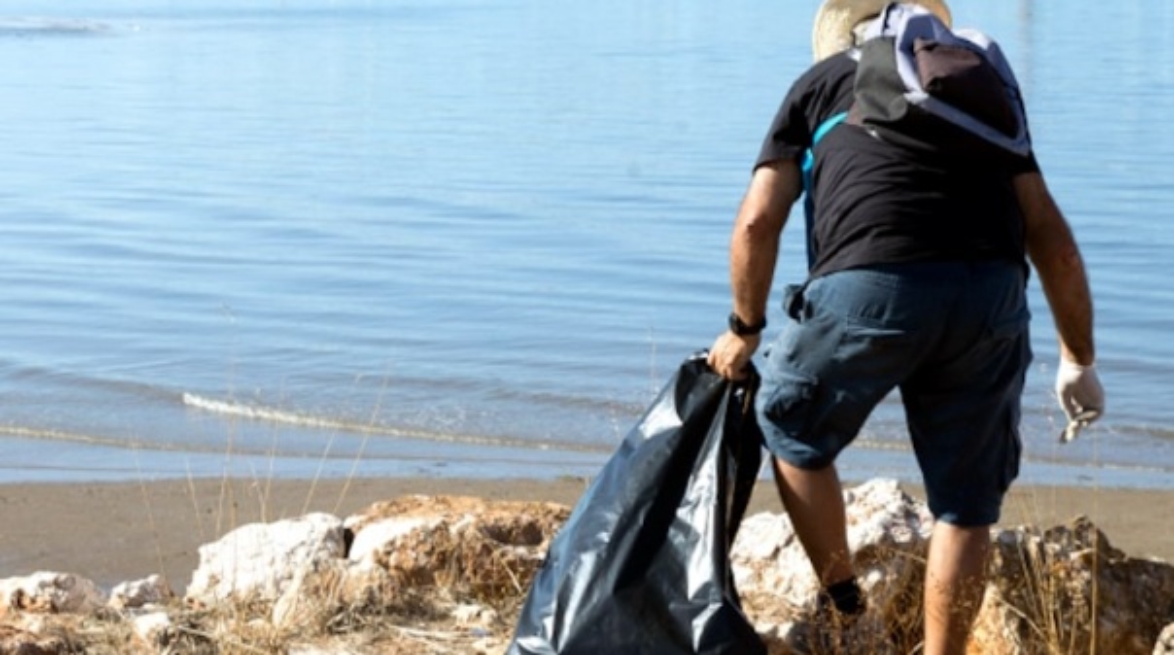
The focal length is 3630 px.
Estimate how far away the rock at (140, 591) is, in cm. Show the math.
Edges: (107, 601), (169, 585)
Actual size ≈ 17.8 cm
Size in the image = √((169 - 107)² + (601 - 585)²) = 64 px
Depth = focal length × actual size / size in the image = 3630 × 17.8 / 64 = 1009.6 cm
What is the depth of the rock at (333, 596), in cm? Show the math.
Edges: (271, 623), (388, 574)
Actual size ≈ 32.4 cm
Size in the image = √((388 - 271)² + (623 - 574)²) = 127 px
Depth = focal length × actual size / size in the image = 3630 × 32.4 / 127 = 926.1 cm
